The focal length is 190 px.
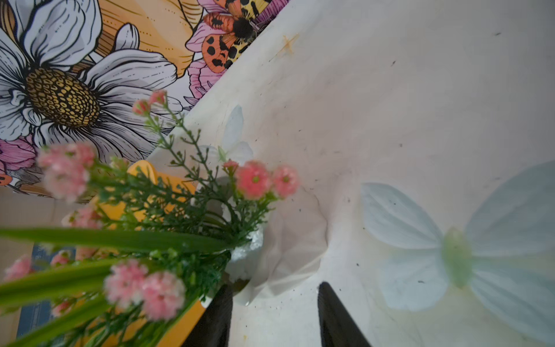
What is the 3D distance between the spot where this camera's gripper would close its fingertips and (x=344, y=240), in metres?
0.09

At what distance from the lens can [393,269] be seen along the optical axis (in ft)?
0.46

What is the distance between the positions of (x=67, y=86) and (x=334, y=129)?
1.222ft

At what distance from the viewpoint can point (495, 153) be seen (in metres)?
0.12

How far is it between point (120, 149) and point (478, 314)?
0.54m

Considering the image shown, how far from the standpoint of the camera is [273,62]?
251 millimetres

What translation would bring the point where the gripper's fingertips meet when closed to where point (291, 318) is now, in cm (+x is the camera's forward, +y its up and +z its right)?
(8.0, -6.5, 1.7)

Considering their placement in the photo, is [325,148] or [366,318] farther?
[325,148]

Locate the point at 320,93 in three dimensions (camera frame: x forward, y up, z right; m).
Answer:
(0.202, 0.084, 0.050)

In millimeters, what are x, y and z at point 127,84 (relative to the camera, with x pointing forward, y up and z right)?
(298, 139, -223)

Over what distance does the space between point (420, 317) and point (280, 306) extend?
11.0cm

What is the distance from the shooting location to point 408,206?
140 millimetres

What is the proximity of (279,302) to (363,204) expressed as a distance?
0.12 metres

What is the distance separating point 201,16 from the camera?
25.2cm

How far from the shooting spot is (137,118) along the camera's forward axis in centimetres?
35.4

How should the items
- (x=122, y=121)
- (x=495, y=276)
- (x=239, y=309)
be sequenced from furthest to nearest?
1. (x=122, y=121)
2. (x=239, y=309)
3. (x=495, y=276)

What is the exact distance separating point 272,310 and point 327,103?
0.20 m

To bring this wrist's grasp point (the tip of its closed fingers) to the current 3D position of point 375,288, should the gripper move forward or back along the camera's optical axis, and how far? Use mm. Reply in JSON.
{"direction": "forward", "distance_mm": 48}

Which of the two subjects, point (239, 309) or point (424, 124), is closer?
point (424, 124)

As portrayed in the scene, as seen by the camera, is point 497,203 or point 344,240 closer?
point 497,203

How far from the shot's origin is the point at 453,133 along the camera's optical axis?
133mm

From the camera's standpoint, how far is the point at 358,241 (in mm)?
155

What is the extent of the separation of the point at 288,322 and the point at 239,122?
0.22 meters

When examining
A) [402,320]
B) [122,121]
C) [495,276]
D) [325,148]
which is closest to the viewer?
[495,276]

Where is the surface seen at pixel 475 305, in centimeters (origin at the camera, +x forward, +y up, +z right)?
(11.3, -6.7, 11.9)

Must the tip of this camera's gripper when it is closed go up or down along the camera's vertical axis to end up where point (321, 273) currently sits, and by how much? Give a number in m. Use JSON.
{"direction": "down", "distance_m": 0.023}

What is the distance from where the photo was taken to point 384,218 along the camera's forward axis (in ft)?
0.48
